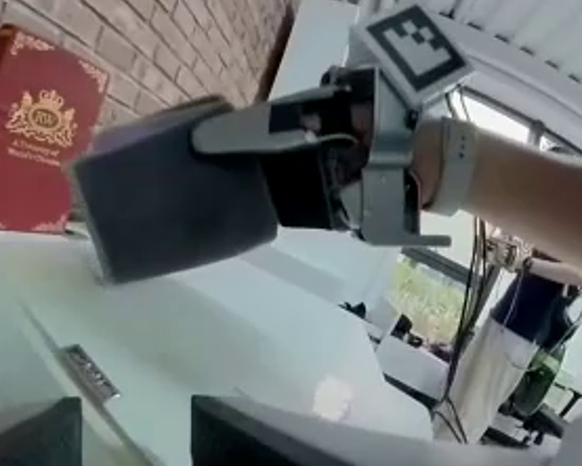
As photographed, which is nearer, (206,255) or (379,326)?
(206,255)

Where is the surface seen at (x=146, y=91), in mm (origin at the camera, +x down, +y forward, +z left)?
(-328, 627, 298)

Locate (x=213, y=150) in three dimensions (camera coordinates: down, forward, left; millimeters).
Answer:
(-56, 207, 49)

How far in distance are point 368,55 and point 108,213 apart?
19.9cm

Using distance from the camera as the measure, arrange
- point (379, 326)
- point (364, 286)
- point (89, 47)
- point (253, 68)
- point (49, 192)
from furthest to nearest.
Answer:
1. point (364, 286)
2. point (379, 326)
3. point (253, 68)
4. point (89, 47)
5. point (49, 192)

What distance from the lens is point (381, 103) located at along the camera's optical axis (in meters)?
0.193

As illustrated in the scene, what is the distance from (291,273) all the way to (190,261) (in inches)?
48.35

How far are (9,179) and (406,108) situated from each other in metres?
0.438

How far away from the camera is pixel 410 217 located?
226 mm

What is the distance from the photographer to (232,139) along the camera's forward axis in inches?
8.11

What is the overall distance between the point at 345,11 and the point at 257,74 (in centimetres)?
52.4

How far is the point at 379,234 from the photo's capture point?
0.219m

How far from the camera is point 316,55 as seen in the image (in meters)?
1.396

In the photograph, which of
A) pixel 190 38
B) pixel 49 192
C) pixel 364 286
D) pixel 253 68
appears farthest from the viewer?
pixel 364 286

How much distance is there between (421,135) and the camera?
0.727 ft

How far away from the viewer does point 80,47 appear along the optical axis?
1.315 feet

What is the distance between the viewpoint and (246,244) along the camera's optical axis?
0.236 m

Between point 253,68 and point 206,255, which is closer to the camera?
point 206,255

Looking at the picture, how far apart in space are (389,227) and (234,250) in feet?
0.348

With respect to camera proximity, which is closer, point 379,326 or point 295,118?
point 295,118

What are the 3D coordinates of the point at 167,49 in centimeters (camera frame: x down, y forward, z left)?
(-43.7, 64.9, 25.2)

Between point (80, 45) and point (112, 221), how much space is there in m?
0.423

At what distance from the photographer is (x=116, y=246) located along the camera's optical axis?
0.641 feet
